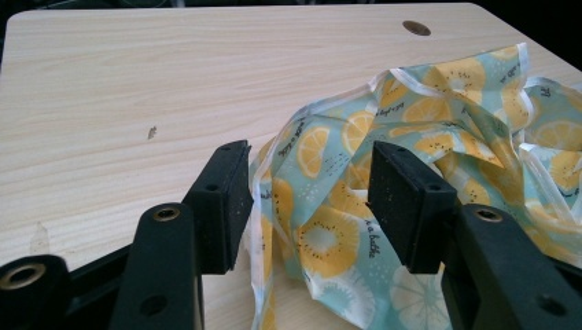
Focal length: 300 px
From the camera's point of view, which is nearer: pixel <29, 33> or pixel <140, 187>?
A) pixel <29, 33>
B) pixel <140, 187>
B)
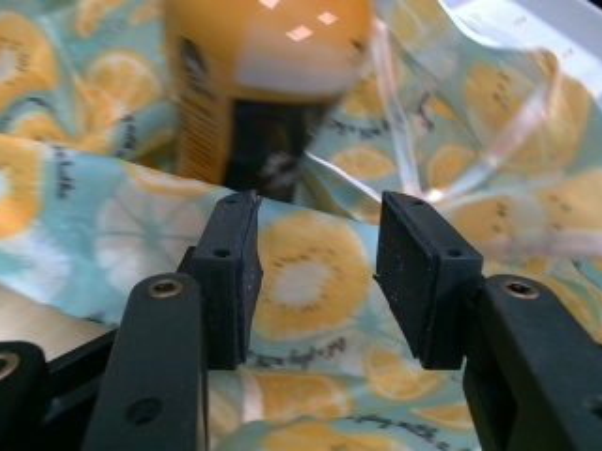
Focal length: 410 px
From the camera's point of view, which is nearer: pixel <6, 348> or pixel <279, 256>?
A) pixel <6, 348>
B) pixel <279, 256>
A)
